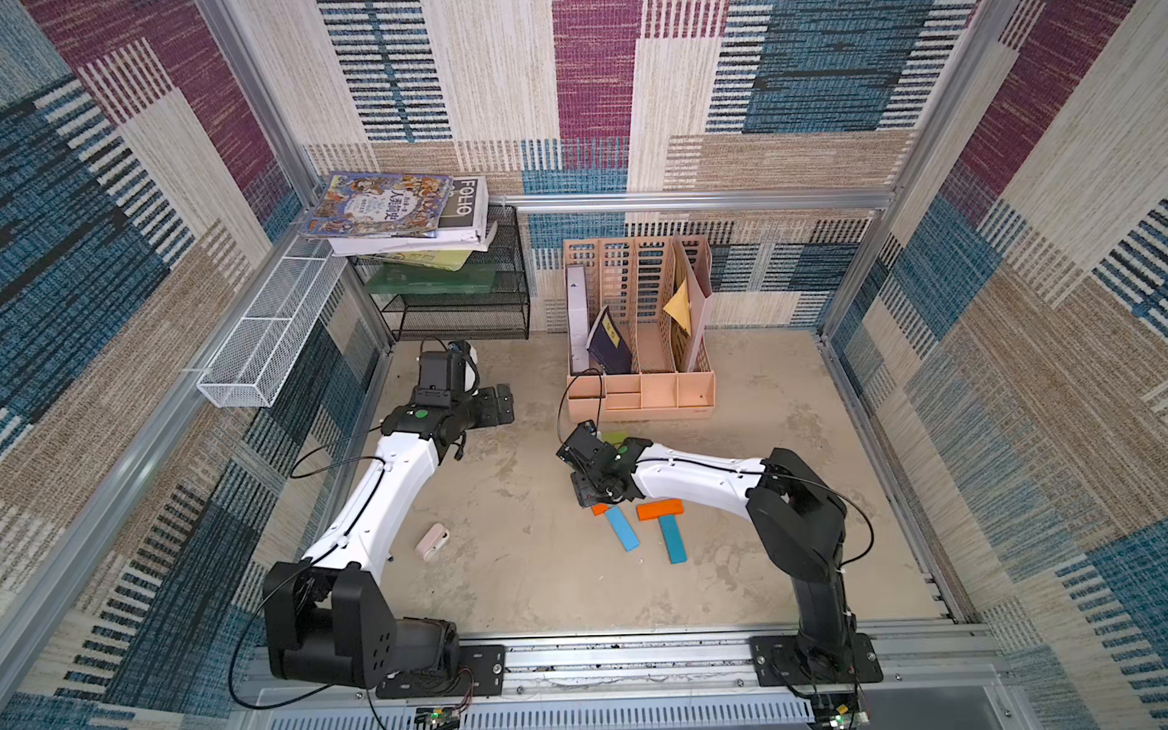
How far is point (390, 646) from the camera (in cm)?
46.2
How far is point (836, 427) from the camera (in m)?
1.05
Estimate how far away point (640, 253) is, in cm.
107.8
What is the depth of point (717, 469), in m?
0.56
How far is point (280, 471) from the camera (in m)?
0.85
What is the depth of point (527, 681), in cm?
74.1
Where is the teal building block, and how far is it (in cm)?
(675, 549), 87.6 cm
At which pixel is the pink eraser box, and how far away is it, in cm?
(428, 548), 85.5 cm
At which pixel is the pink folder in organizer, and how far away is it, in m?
(695, 253), 1.086 m
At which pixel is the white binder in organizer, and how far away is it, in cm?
(577, 274), 106.5 cm
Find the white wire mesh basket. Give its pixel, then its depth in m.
(254, 361), 0.721 m
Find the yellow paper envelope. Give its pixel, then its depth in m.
(677, 306), 0.925 m
